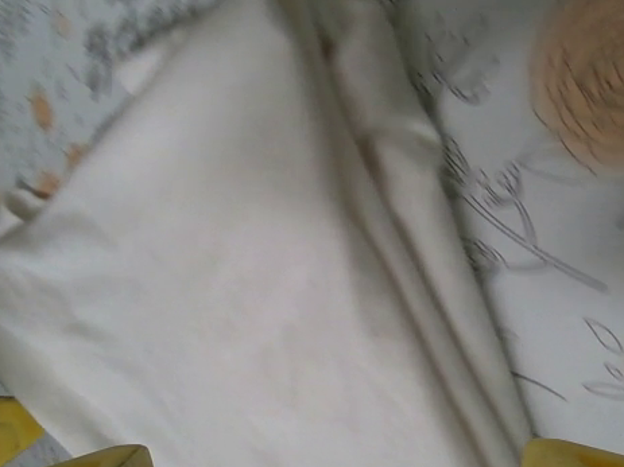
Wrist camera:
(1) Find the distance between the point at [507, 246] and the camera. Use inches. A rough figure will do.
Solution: About 5 in.
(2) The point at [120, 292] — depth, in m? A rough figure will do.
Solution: About 0.22 m.
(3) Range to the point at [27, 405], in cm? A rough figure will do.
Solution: About 29 cm.
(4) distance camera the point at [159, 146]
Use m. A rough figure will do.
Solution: About 0.17 m.
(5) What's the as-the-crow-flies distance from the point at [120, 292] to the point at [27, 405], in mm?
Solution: About 129 mm.
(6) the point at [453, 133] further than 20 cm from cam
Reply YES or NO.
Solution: NO.
